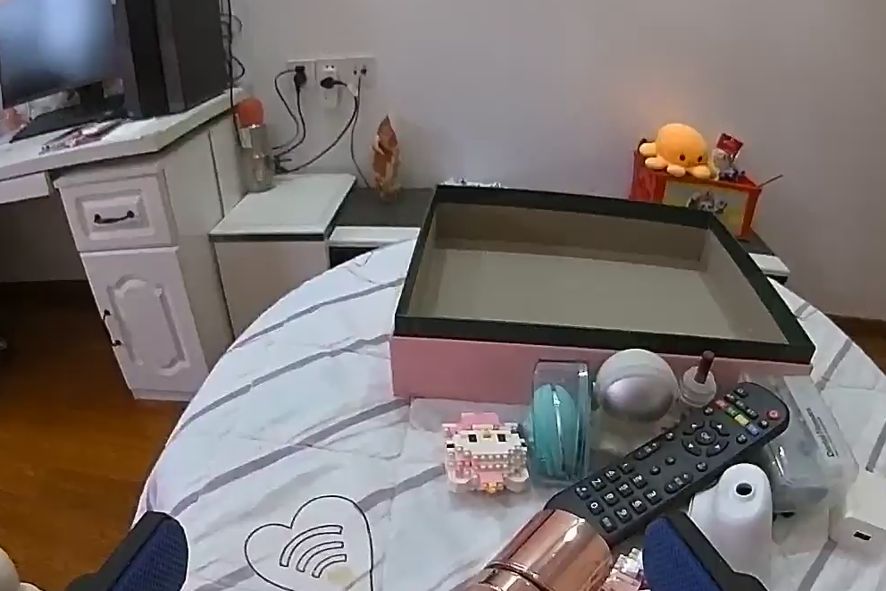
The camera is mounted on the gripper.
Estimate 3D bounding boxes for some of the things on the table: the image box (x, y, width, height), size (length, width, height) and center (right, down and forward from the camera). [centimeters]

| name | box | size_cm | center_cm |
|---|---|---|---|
| pink building block toy | [442, 412, 88, 82] | [5.6, 4.3, 2.3] | [2.3, 8.5, 29.0] |
| clear plastic package | [525, 361, 66, 124] | [4.7, 3.5, 4.6] | [6.3, 7.1, 29.3] |

